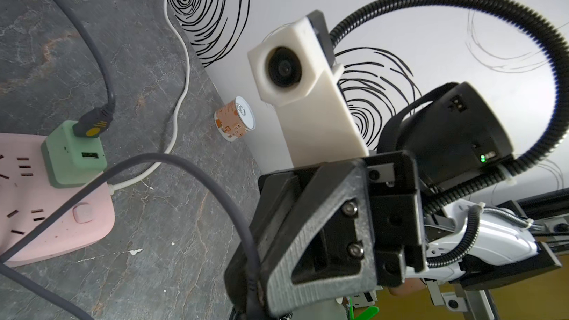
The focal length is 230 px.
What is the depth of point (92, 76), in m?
0.30
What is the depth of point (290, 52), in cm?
11.9
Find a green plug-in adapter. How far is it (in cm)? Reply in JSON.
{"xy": [75, 161], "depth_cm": 18.3}
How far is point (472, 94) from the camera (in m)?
0.14
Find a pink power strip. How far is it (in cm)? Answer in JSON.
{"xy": [3, 198], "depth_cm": 17.3}
